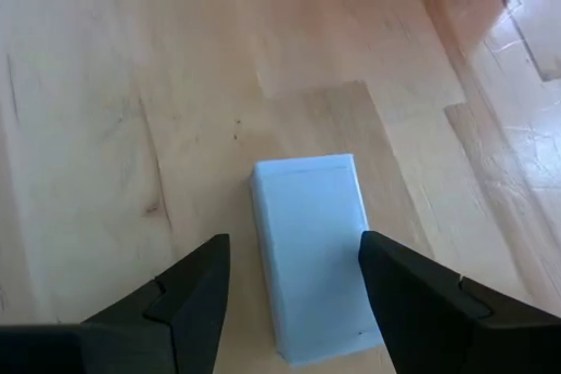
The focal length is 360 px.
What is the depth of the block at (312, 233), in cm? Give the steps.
Physical size ≈ 5.8 cm
Edge pixels: (301, 159), (333, 357)
Size in pixels = sqrt((333 - 301)^2 + (357 - 159)^2) = 201 px
Distance = focal length * physical size / size in pixels = 360 * 5.8 / 201 = 10.4 cm
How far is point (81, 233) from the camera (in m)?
0.11
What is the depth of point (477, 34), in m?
0.15
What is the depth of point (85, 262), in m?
0.11
